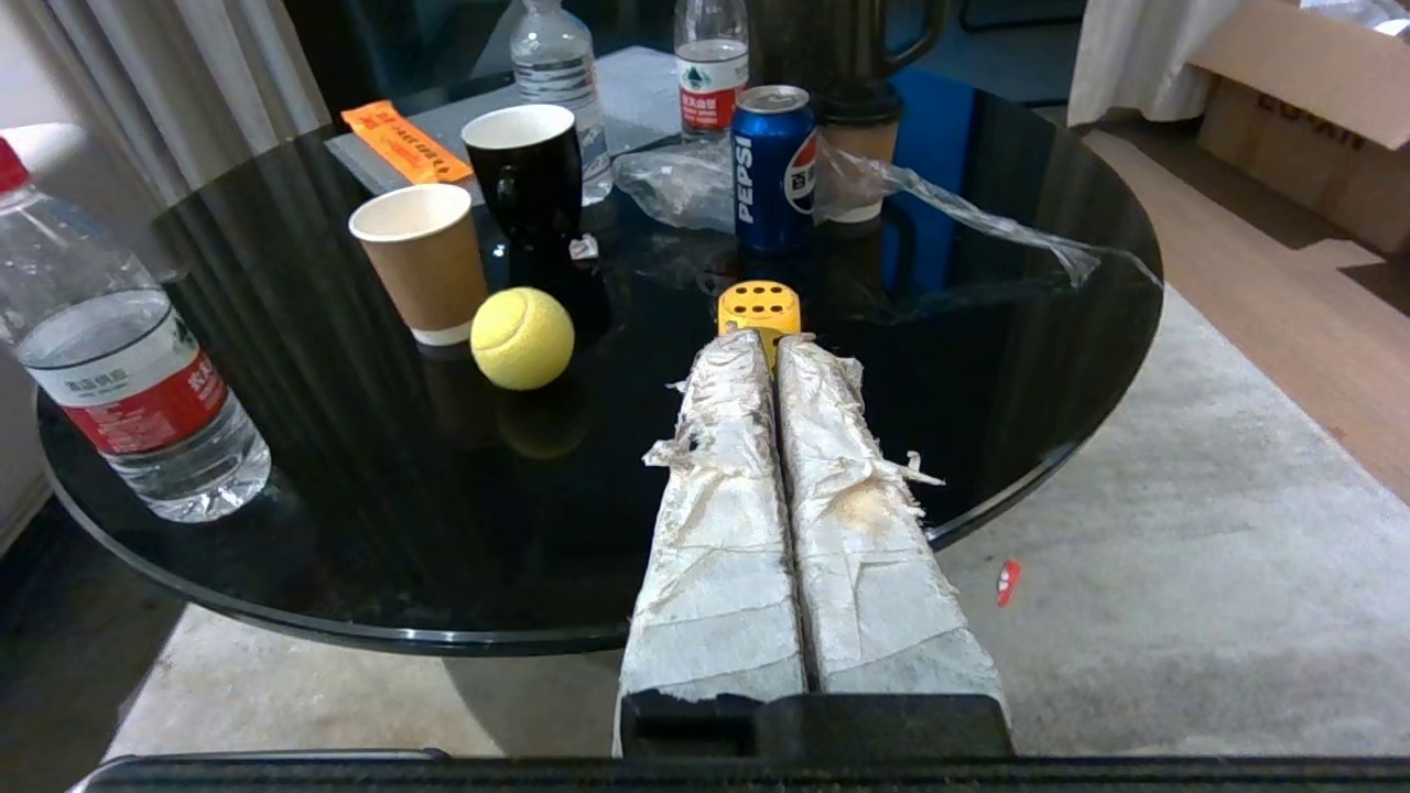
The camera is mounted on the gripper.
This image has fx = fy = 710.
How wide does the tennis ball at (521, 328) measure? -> 0.063 metres
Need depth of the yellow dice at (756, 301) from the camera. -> 0.444 metres
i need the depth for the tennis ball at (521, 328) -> 0.435 metres
